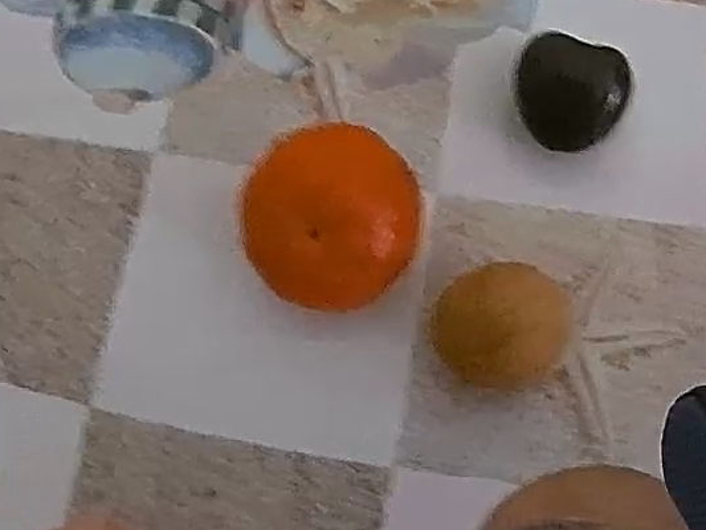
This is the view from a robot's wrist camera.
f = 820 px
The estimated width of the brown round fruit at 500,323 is 0.027m.
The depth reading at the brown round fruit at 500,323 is 0.148m.
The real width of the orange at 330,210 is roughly 0.035m.
